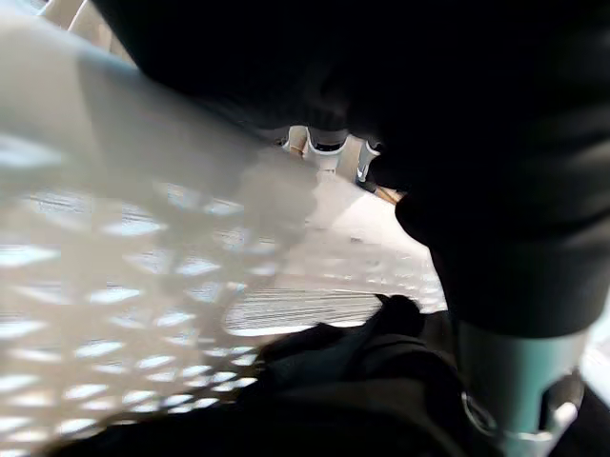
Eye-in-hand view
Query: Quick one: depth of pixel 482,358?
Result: about 7.9 centimetres
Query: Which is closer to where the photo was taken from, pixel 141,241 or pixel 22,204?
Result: pixel 22,204
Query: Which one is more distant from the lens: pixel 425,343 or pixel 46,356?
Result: pixel 425,343
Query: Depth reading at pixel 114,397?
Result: about 12.8 centimetres
